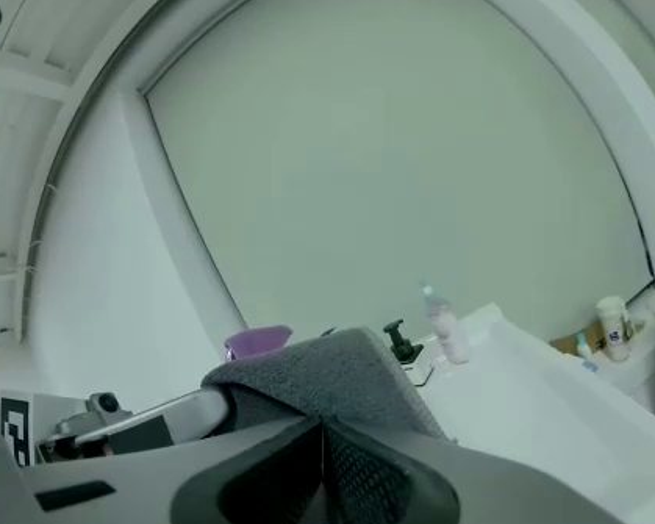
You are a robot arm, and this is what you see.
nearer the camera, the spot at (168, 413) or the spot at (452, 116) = the spot at (168, 413)
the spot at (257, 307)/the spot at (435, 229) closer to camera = the spot at (435, 229)
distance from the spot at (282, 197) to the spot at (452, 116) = 612 millimetres
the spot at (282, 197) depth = 806 millimetres
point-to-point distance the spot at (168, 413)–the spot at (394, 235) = 698 millimetres
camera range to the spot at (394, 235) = 711 millimetres
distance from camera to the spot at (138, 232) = 772 millimetres
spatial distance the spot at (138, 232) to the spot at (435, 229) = 1045 millimetres
